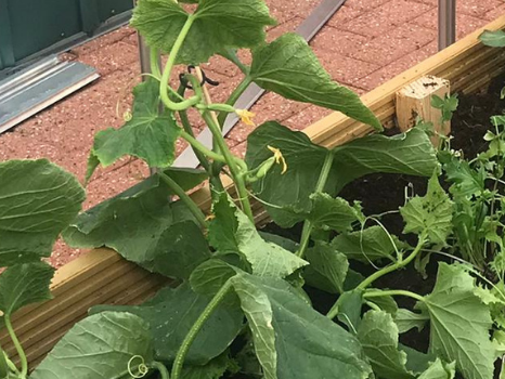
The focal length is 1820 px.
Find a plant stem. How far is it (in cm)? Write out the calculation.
Location: (319, 190)
Edges: (299, 257), (332, 151)
Apparent span = √((332 − 299)² + (257 − 151)²) = 111 px
True span ≈ 12.5 cm
Depth = focal length × true span ÷ apparent span = 1820 × 12.5 ÷ 111 = 205.0 cm
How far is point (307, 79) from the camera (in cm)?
195.0
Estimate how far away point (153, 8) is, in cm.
187.1
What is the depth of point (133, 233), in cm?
207.2
